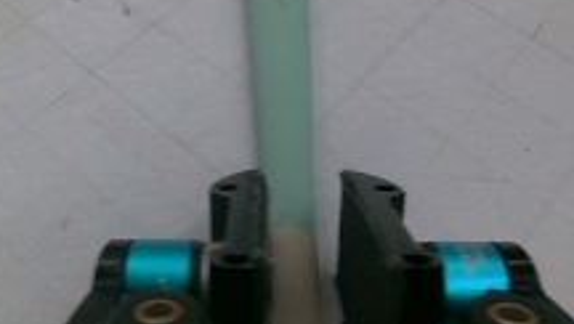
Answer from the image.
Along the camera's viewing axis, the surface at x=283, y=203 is ten centimetres out.
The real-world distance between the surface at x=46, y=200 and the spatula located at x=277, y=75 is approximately six centimetres.
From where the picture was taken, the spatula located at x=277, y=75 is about thirteen centimetres away.
